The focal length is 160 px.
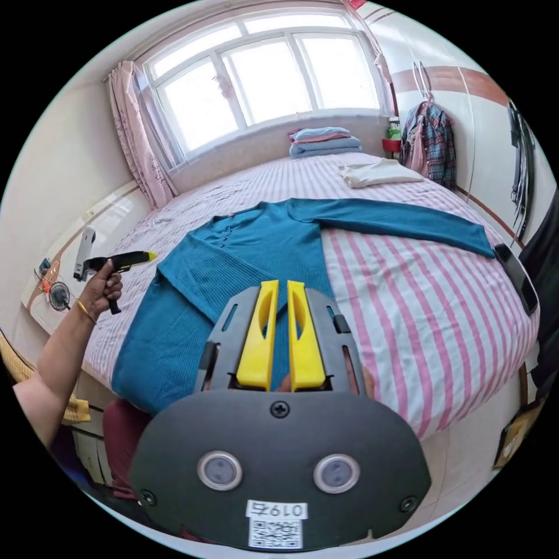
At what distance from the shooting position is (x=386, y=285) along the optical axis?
35.5 centimetres

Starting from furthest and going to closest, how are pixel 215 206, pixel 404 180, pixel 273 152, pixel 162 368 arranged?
pixel 273 152
pixel 215 206
pixel 404 180
pixel 162 368

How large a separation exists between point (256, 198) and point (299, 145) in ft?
4.14

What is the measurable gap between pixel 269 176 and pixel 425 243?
1.41 metres

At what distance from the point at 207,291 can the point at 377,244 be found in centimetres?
56.0

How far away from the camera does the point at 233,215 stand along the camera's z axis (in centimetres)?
86.8

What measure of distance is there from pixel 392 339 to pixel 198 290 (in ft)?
1.87

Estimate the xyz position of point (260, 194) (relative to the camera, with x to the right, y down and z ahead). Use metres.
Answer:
(-0.150, -0.620, 1.025)

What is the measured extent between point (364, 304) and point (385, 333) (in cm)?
8.4

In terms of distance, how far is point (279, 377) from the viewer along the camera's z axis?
0.884ft

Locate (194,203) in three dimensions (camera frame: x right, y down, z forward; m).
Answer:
(-0.966, -0.883, 1.517)

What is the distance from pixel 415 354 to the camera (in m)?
0.23

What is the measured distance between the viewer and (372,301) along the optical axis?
34.4 cm

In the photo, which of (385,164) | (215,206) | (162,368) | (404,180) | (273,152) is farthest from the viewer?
(273,152)

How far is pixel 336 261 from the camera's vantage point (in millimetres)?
452

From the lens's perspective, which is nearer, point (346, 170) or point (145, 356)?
point (145, 356)

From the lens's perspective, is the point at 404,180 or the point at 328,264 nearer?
the point at 328,264

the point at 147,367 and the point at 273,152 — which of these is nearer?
the point at 147,367

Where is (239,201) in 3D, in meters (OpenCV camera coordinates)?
(-0.305, -0.584, 1.044)

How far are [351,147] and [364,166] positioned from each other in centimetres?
102.5

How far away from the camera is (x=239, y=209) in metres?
0.92

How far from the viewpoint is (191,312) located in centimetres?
46.4

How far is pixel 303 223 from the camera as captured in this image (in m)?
0.59
